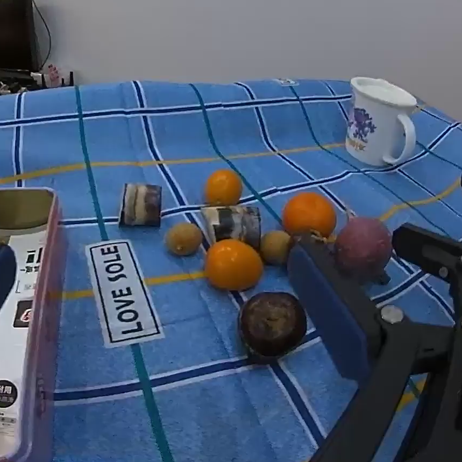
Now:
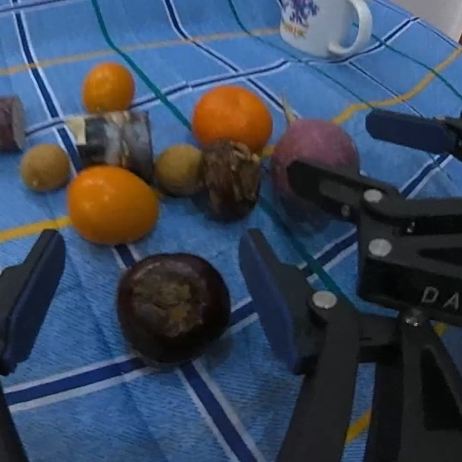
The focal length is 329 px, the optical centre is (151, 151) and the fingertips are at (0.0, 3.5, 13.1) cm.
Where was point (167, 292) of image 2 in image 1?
[272, 311]
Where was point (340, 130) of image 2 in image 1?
[383, 225]
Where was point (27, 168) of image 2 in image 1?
[173, 237]
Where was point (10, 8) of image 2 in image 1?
[138, 111]
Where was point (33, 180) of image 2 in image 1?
[177, 246]
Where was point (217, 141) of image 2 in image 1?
[301, 229]
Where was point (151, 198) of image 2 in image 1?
[259, 262]
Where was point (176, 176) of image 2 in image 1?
[273, 250]
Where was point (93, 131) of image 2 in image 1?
[224, 217]
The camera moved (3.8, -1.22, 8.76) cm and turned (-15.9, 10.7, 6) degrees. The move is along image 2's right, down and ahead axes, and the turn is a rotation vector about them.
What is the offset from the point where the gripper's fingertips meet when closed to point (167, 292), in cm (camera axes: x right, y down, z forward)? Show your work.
Same point in image 1: (272, 311)
Lens distortion: too large to triangulate
Estimated depth ≈ 10.7 cm
Right of the camera ≈ 0.5 cm
Down from the camera ≈ 4.9 cm
From the fingertips = (right, down, depth) − fingertips = (0.5, 4.9, 10.7) − (0.0, 3.5, 13.1) = (0.5, 1.4, -2.4) cm
Would closing now pinch that exact spot? maybe
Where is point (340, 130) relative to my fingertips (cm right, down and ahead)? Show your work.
Same point in image 1: (383, 225)
Lens distortion: too large to triangulate
Estimated depth ≈ 14.5 cm
Right of the camera ≈ 9.5 cm
Down from the camera ≈ -1.0 cm
From the fingertips = (right, down, depth) − fingertips = (9.5, -1.0, 14.5) − (0.0, 3.5, 13.1) = (9.5, -4.5, 1.4) cm
Would closing now pinch that exact spot? no
